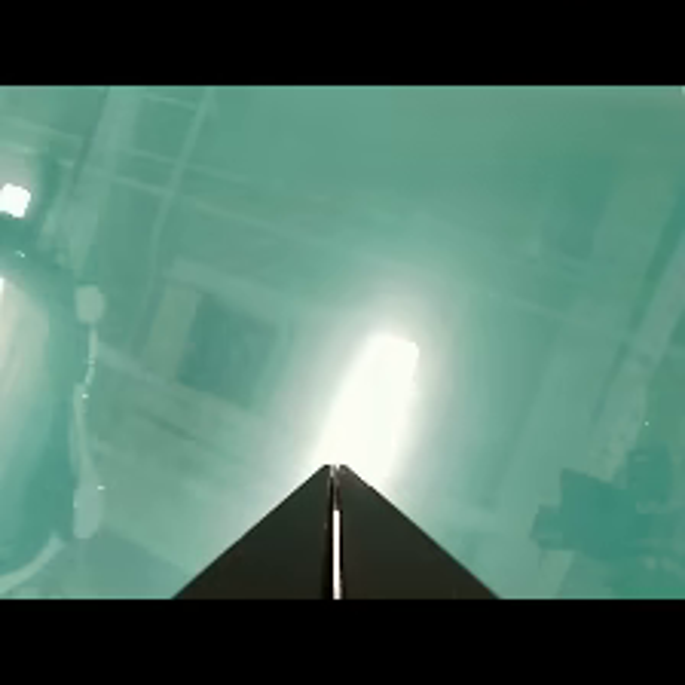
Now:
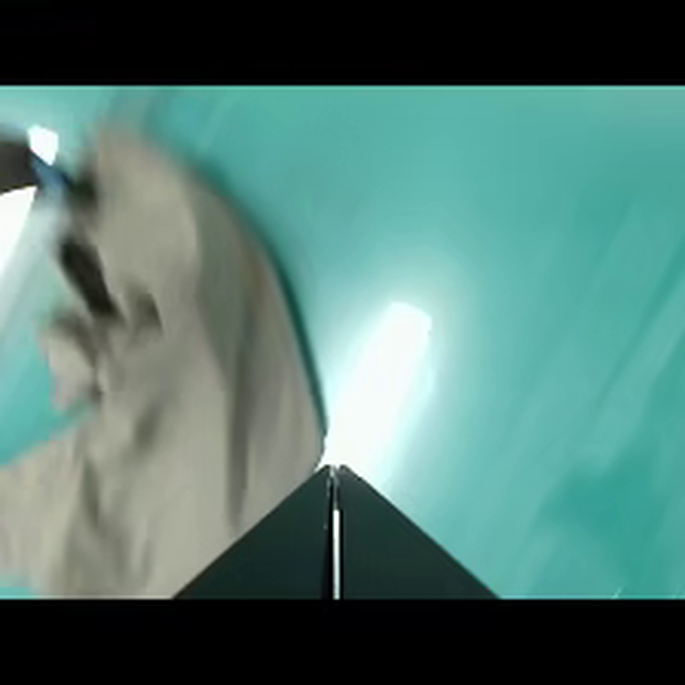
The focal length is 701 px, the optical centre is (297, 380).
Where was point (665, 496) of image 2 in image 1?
[653, 517]
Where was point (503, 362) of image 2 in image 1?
[459, 380]
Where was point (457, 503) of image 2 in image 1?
hidden
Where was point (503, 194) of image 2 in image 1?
[442, 198]
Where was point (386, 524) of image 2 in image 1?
on the gripper
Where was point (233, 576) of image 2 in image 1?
on the gripper
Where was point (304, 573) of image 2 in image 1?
on the gripper
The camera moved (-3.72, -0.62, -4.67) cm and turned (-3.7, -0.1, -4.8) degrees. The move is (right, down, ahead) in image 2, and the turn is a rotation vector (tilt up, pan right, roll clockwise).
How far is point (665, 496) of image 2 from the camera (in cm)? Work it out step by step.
Match in image 1: (653, 517)
Lens distortion: small
With the camera's turn undone = (653, 517) rotated by (3.7, 0.1, 4.8) degrees = (640, 500)
Disparity in x = 640 - 665 = -25 px
Pixels from centre = 640 - 297 = 343 px
Depth = (focal length × move right - pixels from centre × move ahead) / disparity = (701 × (-3.72) - 343 × (-4.67)) / (-25) = (-2607.72 - (-1601.81)) / (-25) = -1005.91 / (-25) = 40.2 cm
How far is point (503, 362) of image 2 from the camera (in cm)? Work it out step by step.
Match in image 1: (459, 380)
Lens distortion: small
With the camera's turn undone = (459, 380) rotated by (3.7, 0.1, 4.8) degrees = (462, 348)
Disparity in x = 462 - 503 = -41 px
Pixels from centre = 462 - 297 = 165 px
Depth = (focal length × move right - pixels from centre × move ahead) / disparity = (701 × (-3.72) - 165 × (-4.67)) / (-41) = (-2607.72 - (-770.55)) / (-41) = -1837.17 / (-41) = 44.8 cm
